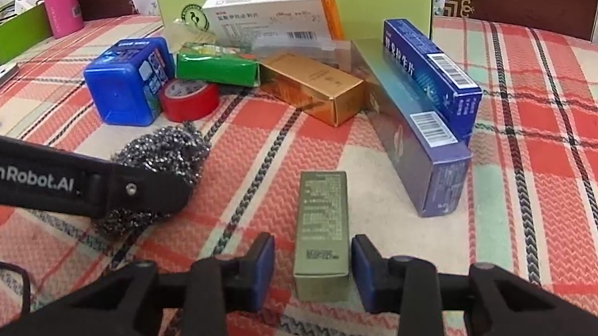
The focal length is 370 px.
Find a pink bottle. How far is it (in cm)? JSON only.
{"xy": [63, 10], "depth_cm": 51.4}
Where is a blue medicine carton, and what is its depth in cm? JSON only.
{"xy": [124, 80], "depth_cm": 24.3}
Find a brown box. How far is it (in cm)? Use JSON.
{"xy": [325, 92], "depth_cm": 24.3}
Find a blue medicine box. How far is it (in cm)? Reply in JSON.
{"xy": [453, 92], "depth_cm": 18.0}
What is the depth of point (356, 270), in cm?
12.0
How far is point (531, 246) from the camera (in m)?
0.162
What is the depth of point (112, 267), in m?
0.165
